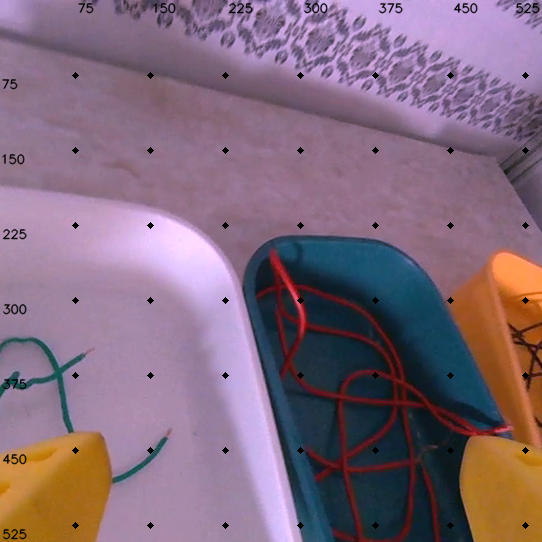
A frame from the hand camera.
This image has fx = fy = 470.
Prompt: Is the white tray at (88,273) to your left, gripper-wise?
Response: yes

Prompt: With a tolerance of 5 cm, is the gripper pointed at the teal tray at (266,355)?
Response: no

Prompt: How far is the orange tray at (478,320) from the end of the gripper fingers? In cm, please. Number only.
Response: 34.2

